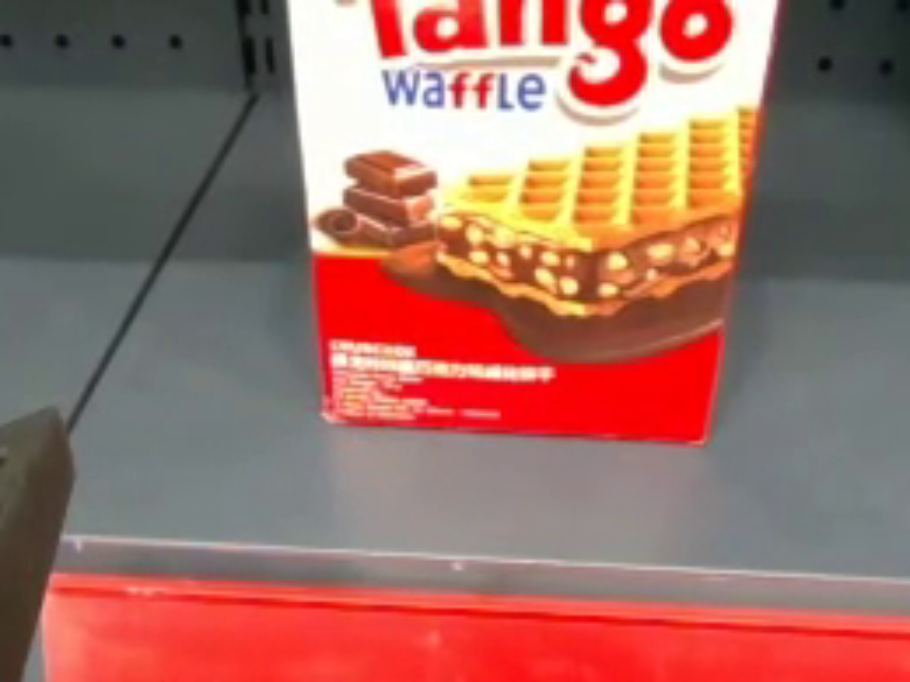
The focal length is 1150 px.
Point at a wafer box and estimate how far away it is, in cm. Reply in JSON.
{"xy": [530, 145], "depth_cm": 26.8}
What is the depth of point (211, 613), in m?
0.263
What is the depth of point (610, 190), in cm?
27.7
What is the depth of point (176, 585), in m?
0.263
